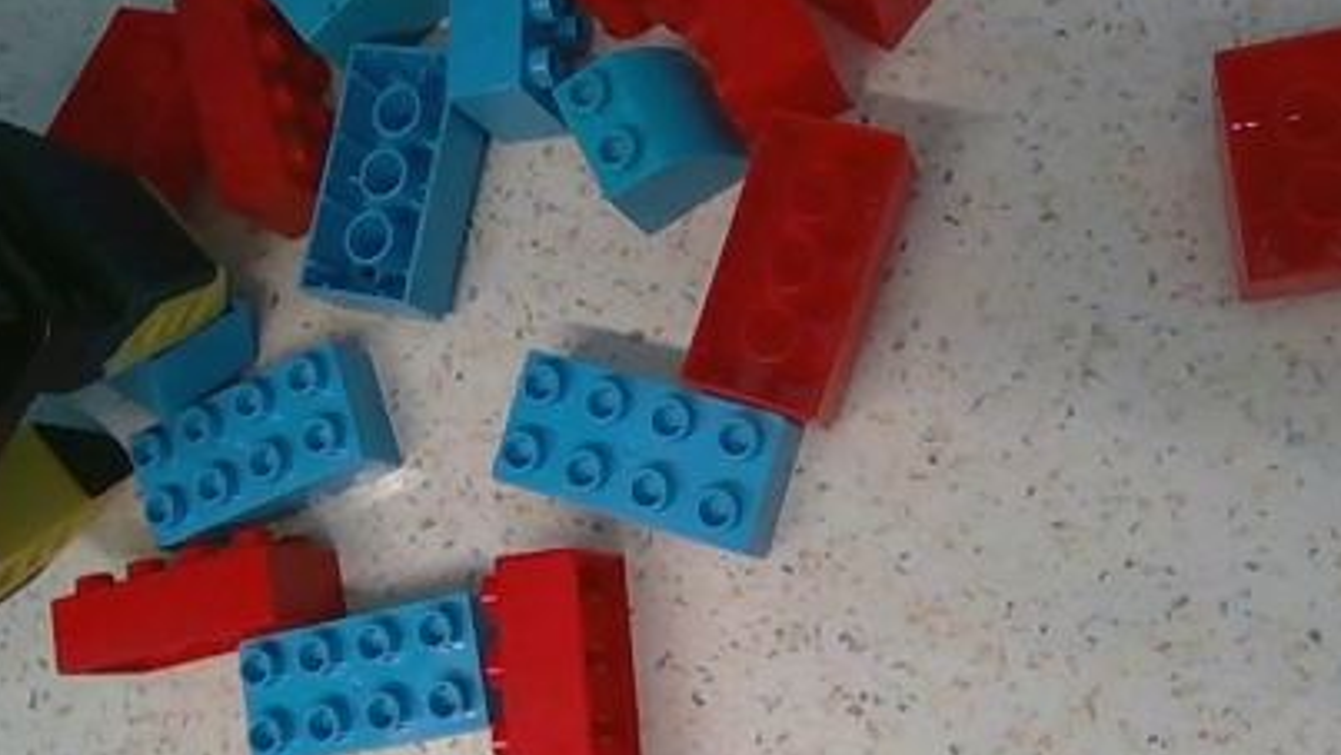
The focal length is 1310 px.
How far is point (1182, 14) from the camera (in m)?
0.284
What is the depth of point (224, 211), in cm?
35.5
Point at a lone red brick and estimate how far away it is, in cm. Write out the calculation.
Location: (1322, 151)
Opposite edges: (1294, 38), (1339, 287)
Size in pixels = √((1339 - 1294)² + (287 - 38)²) = 253 px
Actual size ≈ 5.0 cm
Depth = focal length · actual size / size in pixels = 1310 · 5.0 / 253 = 25.9 cm
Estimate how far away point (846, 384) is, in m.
0.289
